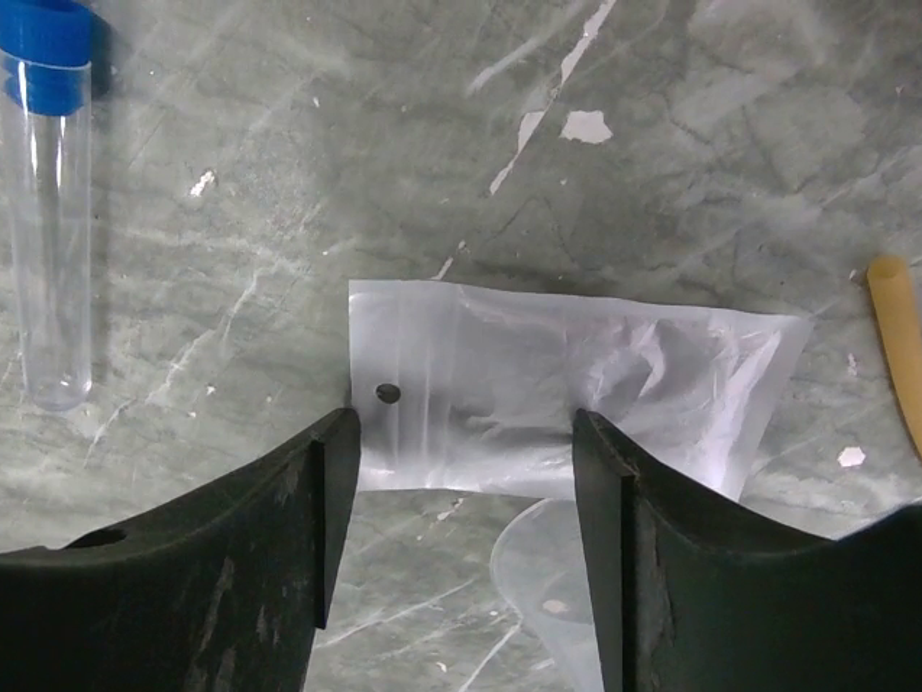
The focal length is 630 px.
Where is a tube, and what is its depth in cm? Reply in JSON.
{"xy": [41, 87], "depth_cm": 10.1}
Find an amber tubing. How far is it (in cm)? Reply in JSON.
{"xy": [889, 278], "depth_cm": 12.8}
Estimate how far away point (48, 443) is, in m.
0.154
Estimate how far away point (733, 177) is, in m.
0.122
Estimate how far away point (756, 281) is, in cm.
13.4
